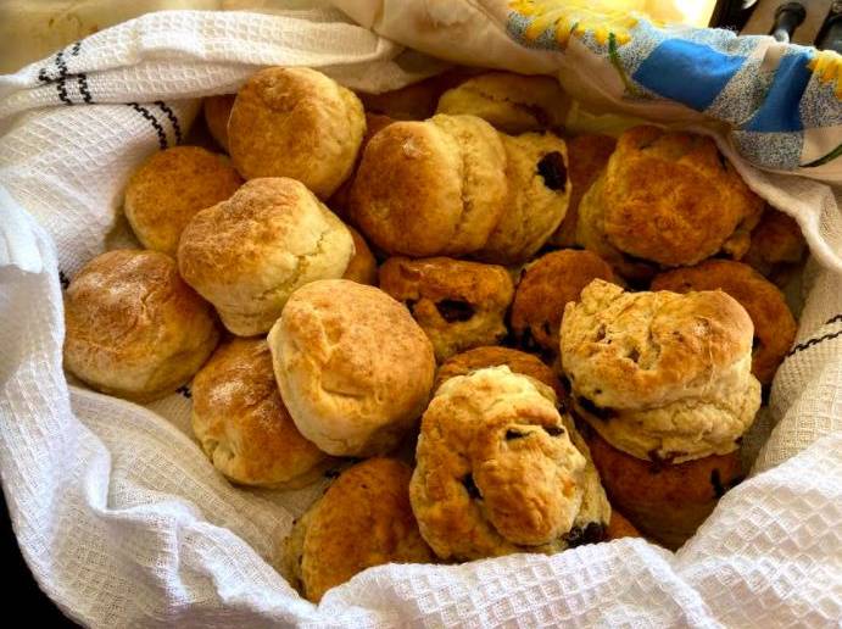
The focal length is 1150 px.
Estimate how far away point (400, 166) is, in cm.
47.7
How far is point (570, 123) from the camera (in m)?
0.54
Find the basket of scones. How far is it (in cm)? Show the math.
Location: (447, 317)
Edges: (70, 280), (788, 348)
Apparent size = sqrt((788 - 70)**2 + (348 - 280)**2) = 721 px
Real size ~ 29.0 cm
Distance = focal length * real size / apparent size = 1150 * 29.0 / 721 = 46.3 cm
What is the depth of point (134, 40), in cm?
49.7
